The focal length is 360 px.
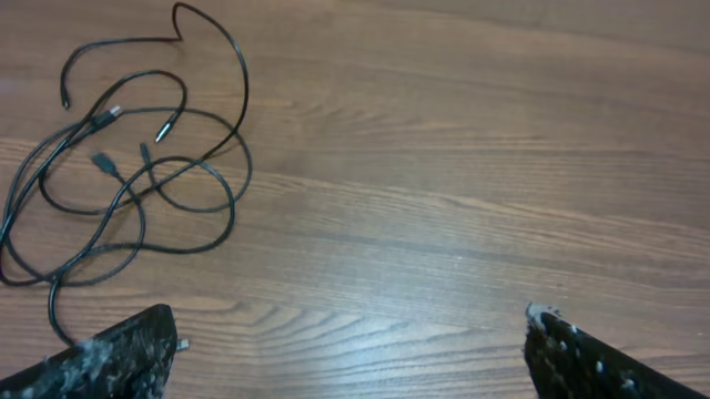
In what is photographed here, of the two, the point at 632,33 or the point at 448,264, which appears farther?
the point at 632,33

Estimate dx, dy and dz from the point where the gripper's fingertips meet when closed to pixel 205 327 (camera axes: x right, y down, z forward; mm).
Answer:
(-153, 97, 272)

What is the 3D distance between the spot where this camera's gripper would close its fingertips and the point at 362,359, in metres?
0.302

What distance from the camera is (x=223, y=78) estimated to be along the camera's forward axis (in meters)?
0.521

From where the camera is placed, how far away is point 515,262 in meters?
0.434

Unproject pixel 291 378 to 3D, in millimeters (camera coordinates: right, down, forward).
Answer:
(-64, 176, 354)

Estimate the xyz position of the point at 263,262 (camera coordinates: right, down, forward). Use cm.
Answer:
(-10.4, 6.9, 40.4)

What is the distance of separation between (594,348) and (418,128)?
46.4cm

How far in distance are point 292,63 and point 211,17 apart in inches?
6.50

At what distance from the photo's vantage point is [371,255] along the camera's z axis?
1.378 feet

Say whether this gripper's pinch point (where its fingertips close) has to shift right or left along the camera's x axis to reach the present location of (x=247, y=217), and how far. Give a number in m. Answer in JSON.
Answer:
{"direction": "left", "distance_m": 0.127}

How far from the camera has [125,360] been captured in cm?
7.5

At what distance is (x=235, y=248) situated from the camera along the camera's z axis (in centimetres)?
40.8

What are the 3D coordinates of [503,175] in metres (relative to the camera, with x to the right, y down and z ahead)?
(0.200, -0.034, 0.490)

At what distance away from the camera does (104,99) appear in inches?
19.04

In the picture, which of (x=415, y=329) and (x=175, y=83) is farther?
(x=175, y=83)

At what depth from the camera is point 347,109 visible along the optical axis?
0.516 meters

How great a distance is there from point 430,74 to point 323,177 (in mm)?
254

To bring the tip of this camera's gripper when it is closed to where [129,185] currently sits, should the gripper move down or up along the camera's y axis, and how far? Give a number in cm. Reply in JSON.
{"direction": "up", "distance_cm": 5.0}

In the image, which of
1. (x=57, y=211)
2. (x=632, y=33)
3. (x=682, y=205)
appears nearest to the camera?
(x=57, y=211)

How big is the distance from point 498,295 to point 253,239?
0.289m

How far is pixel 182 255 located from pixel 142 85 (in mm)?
266

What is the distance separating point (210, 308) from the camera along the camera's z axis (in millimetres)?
376

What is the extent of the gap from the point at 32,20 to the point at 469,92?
67.0 cm

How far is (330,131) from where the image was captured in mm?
495

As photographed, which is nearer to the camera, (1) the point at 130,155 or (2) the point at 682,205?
(1) the point at 130,155

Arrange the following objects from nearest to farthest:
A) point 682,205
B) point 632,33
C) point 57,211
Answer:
1. point 57,211
2. point 682,205
3. point 632,33
